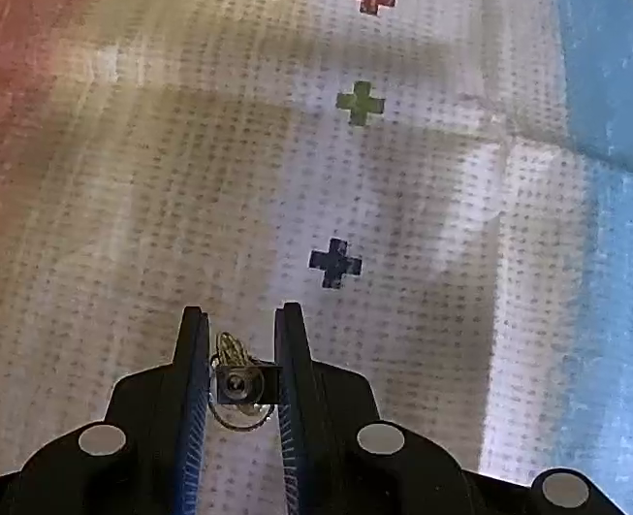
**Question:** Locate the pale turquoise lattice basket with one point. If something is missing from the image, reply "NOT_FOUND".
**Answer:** NOT_FOUND

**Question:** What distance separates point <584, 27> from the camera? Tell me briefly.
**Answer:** Estimated at 22.6 cm.

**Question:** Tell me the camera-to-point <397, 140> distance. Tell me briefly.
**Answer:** About 19.5 cm from the camera.

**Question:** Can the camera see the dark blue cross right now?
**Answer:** yes

